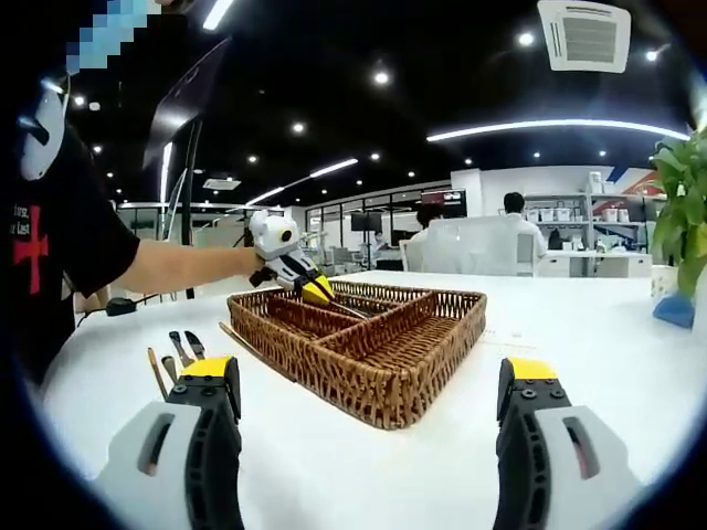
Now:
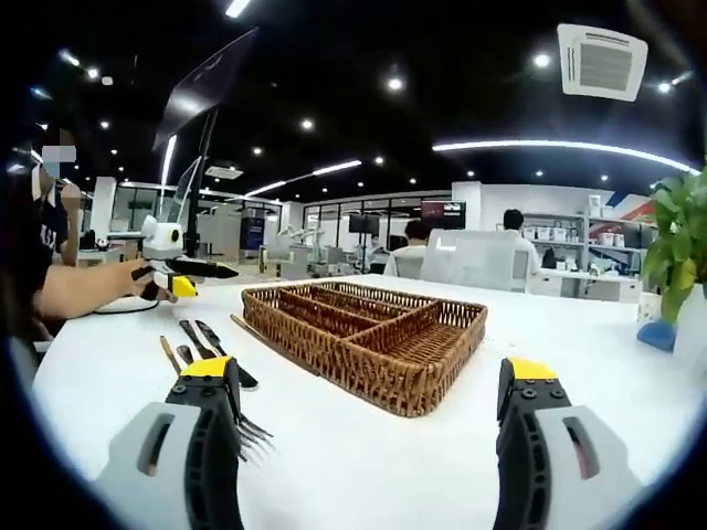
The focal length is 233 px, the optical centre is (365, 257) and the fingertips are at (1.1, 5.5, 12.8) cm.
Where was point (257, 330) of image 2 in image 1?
[242, 337]
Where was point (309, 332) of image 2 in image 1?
[282, 336]
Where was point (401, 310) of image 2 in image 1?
[390, 306]
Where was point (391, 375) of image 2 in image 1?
[361, 382]
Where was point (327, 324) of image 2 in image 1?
[311, 325]
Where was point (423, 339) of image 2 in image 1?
[416, 336]
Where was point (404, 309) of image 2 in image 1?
[395, 304]
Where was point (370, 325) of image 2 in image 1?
[350, 324]
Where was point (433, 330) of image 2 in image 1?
[429, 325]
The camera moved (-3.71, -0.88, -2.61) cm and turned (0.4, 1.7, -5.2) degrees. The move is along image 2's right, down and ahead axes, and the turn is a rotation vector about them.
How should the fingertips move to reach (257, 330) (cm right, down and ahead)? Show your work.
Match in image 1: (242, 337)
Lens distortion: too large to triangulate
Depth by eye: about 32.1 cm
Right of the camera: about -16.8 cm
Down from the camera: about 11.4 cm
From the fingertips = (right, down, depth) - fingertips = (-16.8, 11.4, 32.1) - (1.1, 5.5, 12.8) = (-17.9, 5.9, 19.3) cm
Between the fingers? no
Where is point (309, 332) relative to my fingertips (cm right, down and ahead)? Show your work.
Match in image 1: (282, 336)
Lens distortion: too large to triangulate
Depth by eye: about 23.8 cm
Right of the camera: about -6.1 cm
Down from the camera: about 8.2 cm
From the fingertips = (right, down, depth) - fingertips = (-6.1, 8.2, 23.8) - (1.1, 5.5, 12.8) = (-7.2, 2.7, 11.0) cm
Between the fingers? no
